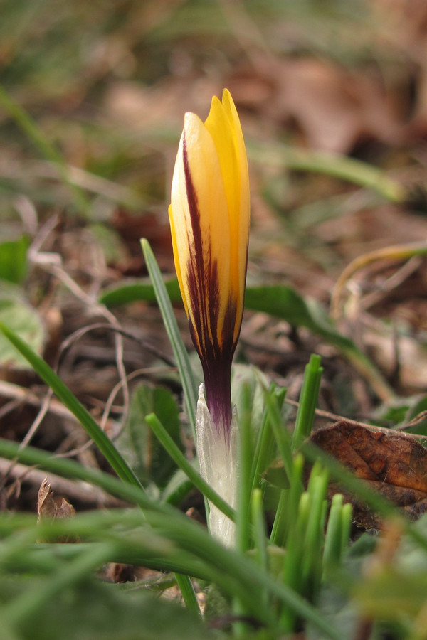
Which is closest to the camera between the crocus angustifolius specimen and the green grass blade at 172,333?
The crocus angustifolius specimen
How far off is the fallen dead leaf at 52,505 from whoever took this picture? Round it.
17cm
